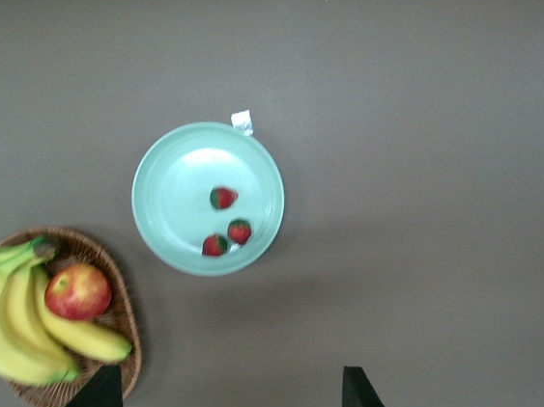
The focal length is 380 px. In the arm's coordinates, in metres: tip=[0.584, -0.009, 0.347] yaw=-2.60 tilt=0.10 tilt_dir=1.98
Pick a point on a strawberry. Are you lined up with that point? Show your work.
Strawberry: at (240, 230)
Going straight down, the gripper lands at: (252, 231)
Gap right in the picture ≈ -0.015 m
Gap up in the picture ≈ 0.003 m
Picture right, in the arm's axes = (cos(yaw), sin(yaw)) = (cos(-2.60), sin(-2.60)) = (-0.857, -0.516)
Picture up, in the arm's axes = (-sin(yaw), cos(yaw)) = (0.516, -0.857)
Move = gap right · picture right + gap up · picture up = -0.015 · (-0.857, -0.516) + 0.003 · (0.516, -0.857) = (0.014, 0.005) m
Goal = tip + move = (0.584, -0.009) + (0.014, 0.005) = (0.598, -0.004) m
Distance to move = √(0.014² + 0.005²) = 0.015 m
Lined up (within 0.02 m)? 0.015 < 0.02, so yes
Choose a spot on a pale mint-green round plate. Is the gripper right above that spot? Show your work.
Pale mint-green round plate: at (199, 156)
Going straight down, the gripper lands at: (252, 231)
Gap right in the picture ≈ -0.069 m
Gap up in the picture ≈ 0.101 m
Picture right, in the arm's axes = (cos(yaw), sin(yaw)) = (cos(-2.60), sin(-2.60)) = (-0.857, -0.516)
Picture up, in the arm's axes = (-sin(yaw), cos(yaw)) = (0.516, -0.857)
Move = gap right · picture right + gap up · picture up = -0.069 · (-0.857, -0.516) + 0.101 · (0.516, -0.857) = (0.111, -0.051) m
Goal = tip + move = (0.584, -0.009) + (0.111, -0.051) = (0.695, -0.060) m
Distance to move = √(0.111² + (-0.051)²) = 0.122 m
Lined up (within 0.02 m)? 0.122 ≥ 0.02, so no
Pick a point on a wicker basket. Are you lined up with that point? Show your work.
Wicker basket: at (76, 247)
Going straight down, the gripper lands at: (252, 231)
Gap right in the picture ≈ -0.240 m
Gap up in the picture ≈ -0.017 m
Picture right, in the arm's axes = (cos(yaw), sin(yaw)) = (cos(-2.60), sin(-2.60)) = (-0.857, -0.516)
Picture up, in the arm's axes = (-sin(yaw), cos(yaw)) = (0.516, -0.857)
Move = gap right · picture right + gap up · picture up = -0.240 · (-0.857, -0.516) + (-0.017) · (0.516, -0.857) = (0.197, 0.138) m
Goal = tip + move = (0.584, -0.009) + (0.197, 0.138) = (0.781, 0.129) m
Distance to move = √(0.197² + 0.138²) = 0.241 m
Lined up (within 0.02 m)? 0.241 ≥ 0.02, so no
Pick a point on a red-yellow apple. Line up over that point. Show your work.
Red-yellow apple: at (78, 293)
Going straight down, the gripper lands at: (252, 231)
Gap right in the picture ≈ -0.214 m
Gap up in the picture ≈ -0.063 m
Picture right, in the arm's axes = (cos(yaw), sin(yaw)) = (cos(-2.60), sin(-2.60)) = (-0.857, -0.516)
Picture up, in the arm's axes = (-sin(yaw), cos(yaw)) = (0.516, -0.857)
Move = gap right · picture right + gap up · picture up = -0.214 · (-0.857, -0.516) + (-0.063) · (0.516, -0.857) = (0.151, 0.164) m
Goal = tip + move = (0.584, -0.009) + (0.151, 0.164) = (0.735, 0.155) m
Distance to move = √(0.151² + 0.164²) = 0.223 m
Lined up already (within 0.02 m)? 0.223 ≥ 0.02, so no
